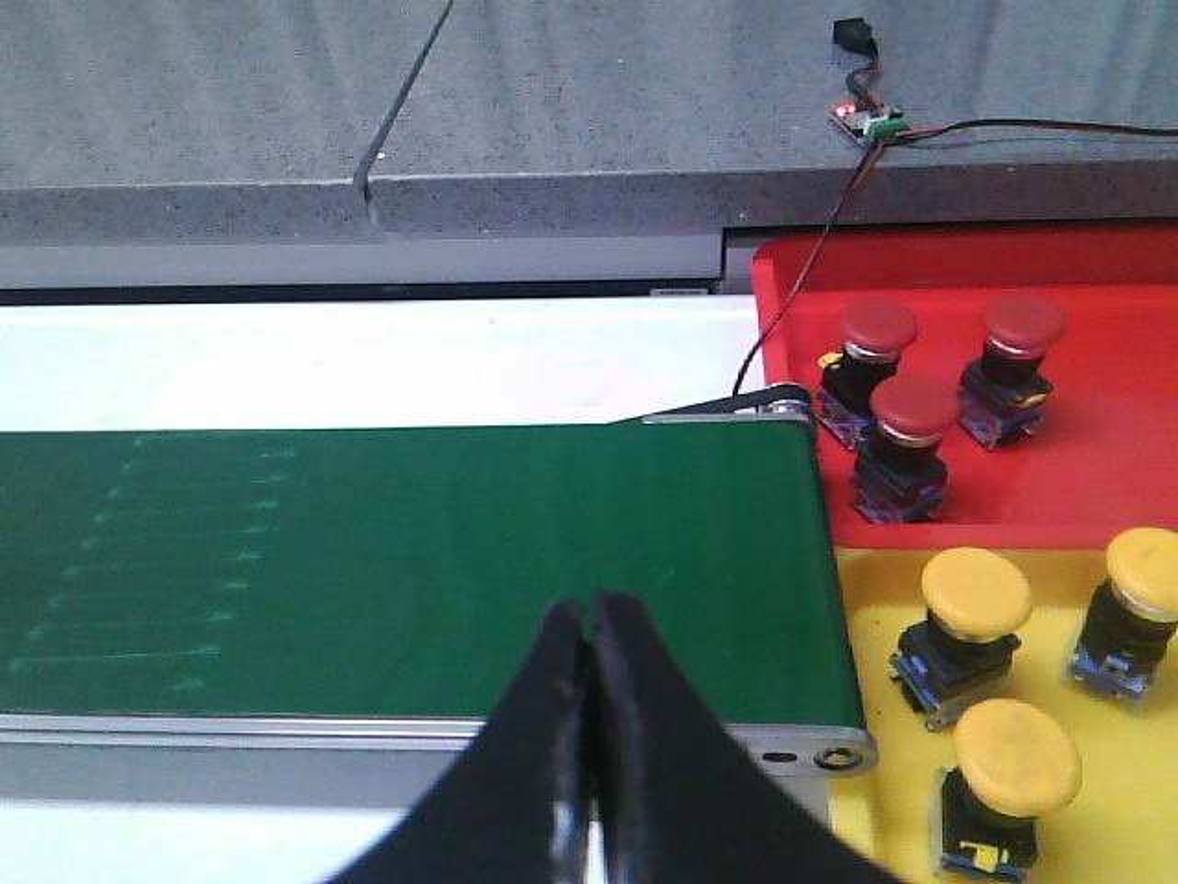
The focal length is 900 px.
To get the yellow button located at (1016, 756) sharp after focusing on the red cap located at (877, 323), would the focus have to move farther out?
Answer:
no
Suppose a robot must pull the red cap located at (877, 323), not push it, so it ends up further off-centre in the image. Which side of the red cap located at (877, 323) should the gripper hold, right or left?
Answer:
right
